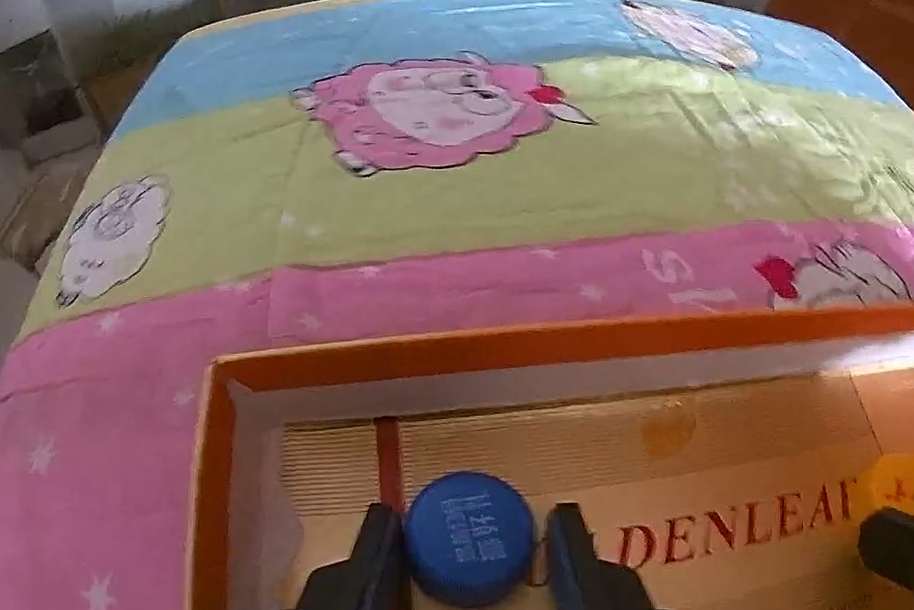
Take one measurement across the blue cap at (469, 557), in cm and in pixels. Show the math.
Physical size ~ 3.1 cm
Opposite edges: (469, 471), (469, 608)
Size in the image = 608 - 471 = 137 px
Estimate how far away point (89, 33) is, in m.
1.09
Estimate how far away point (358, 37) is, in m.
0.28
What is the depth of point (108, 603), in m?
0.11
